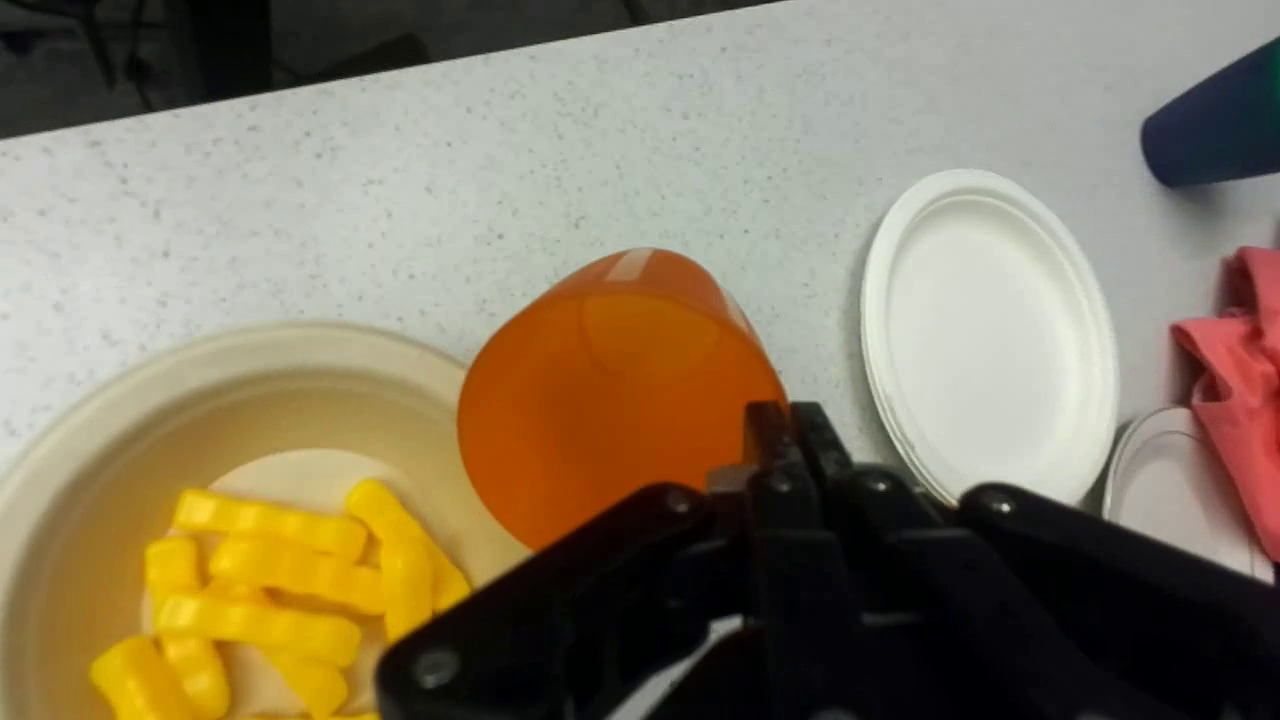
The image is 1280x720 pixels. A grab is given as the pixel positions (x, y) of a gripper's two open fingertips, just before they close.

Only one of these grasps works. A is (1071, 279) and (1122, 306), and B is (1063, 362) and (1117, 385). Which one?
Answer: B

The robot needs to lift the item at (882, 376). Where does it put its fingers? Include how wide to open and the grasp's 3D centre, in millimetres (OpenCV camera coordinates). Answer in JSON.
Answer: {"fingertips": [[844, 232], [911, 282]], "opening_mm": 47, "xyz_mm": [116, -50, 360]}

